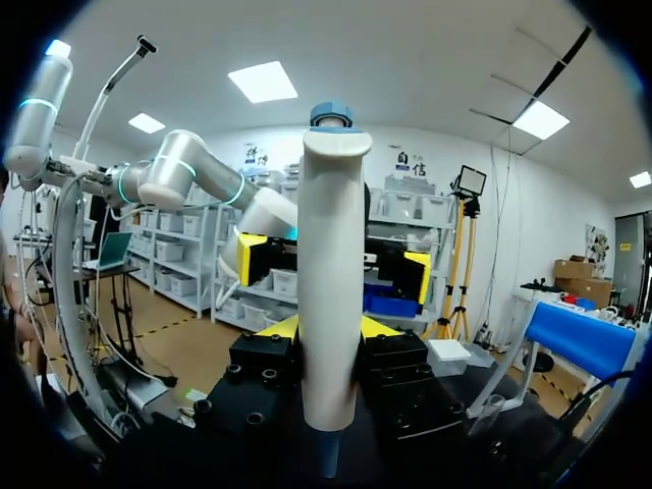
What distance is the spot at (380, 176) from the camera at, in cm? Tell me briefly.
The spot at (380, 176) lies at roughly 235.7 cm from the camera.
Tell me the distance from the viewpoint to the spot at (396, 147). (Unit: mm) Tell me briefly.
The spot at (396, 147) is at a depth of 2336 mm.
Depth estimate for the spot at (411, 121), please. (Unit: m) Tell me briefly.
The estimated depth of the spot at (411, 121) from the camera is 2.174 m.
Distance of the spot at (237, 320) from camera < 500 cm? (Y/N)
Y.
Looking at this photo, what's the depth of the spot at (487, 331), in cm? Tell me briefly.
The range from the camera to the spot at (487, 331) is 195.0 cm.
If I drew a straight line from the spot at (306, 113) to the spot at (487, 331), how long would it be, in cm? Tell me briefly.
The spot at (487, 331) lies at a distance from the spot at (306, 113) of about 354.2 cm.
